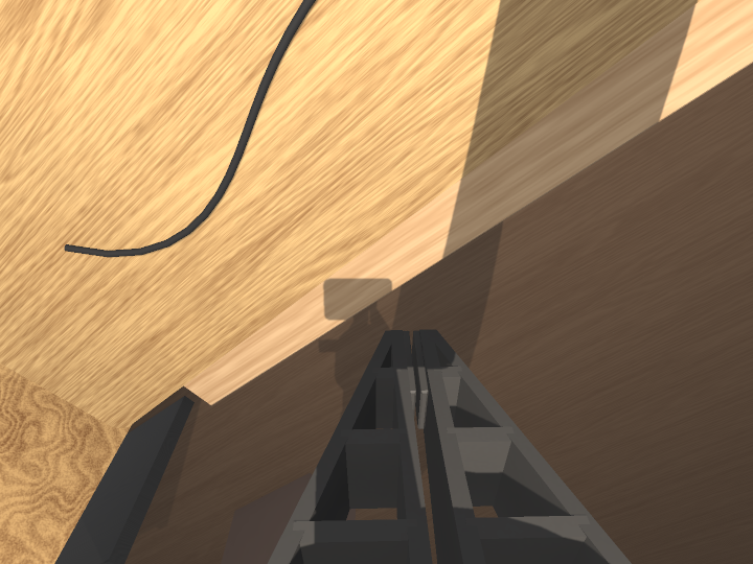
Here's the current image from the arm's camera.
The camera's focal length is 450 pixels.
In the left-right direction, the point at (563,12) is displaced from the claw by 4.7in right.
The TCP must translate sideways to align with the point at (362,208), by 0.6in left.
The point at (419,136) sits 10.3in from the gripper's fingertips.
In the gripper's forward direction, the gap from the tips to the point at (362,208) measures 10.1in.
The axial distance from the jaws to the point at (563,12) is 10.3in.
